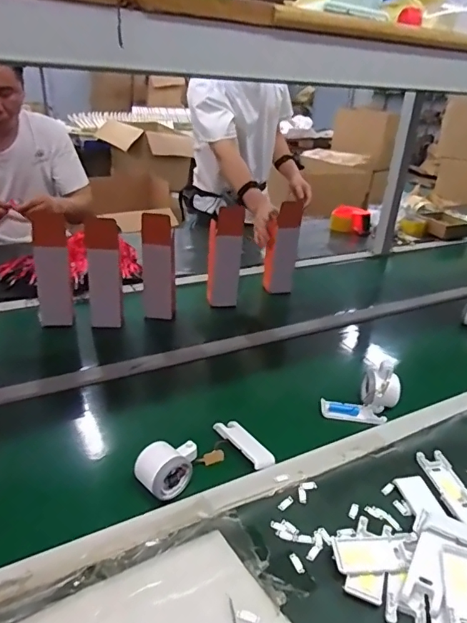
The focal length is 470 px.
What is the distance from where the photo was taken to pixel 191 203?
1666mm

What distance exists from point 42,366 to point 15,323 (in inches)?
6.16

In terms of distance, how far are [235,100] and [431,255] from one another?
0.86 meters

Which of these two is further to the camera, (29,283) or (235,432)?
(29,283)

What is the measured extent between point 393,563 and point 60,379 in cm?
57.9

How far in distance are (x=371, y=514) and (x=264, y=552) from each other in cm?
15.2

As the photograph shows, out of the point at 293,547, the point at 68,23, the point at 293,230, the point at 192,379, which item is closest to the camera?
the point at 68,23

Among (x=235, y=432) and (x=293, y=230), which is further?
(x=293, y=230)

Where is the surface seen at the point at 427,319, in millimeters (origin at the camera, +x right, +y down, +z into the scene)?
(486, 19, 1161)

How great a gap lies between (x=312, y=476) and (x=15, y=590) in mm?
378

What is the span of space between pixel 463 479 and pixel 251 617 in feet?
1.22

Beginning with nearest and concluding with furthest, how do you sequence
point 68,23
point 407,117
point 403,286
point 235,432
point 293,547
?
point 68,23
point 293,547
point 235,432
point 407,117
point 403,286

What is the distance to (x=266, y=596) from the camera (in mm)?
481

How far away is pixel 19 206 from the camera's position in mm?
1314

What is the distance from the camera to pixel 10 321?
100.3cm

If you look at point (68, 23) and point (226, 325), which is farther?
point (226, 325)

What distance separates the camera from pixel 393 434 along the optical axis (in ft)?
2.38

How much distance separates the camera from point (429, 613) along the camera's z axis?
1.577 ft

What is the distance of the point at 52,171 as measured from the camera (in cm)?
153.7

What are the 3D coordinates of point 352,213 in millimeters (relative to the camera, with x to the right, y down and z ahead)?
(442, -365, 1731)

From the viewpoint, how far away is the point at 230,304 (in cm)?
111.2

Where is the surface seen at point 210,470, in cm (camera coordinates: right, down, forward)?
(-3.3, 22.3, 65.3)

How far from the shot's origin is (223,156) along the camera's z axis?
1.38 m
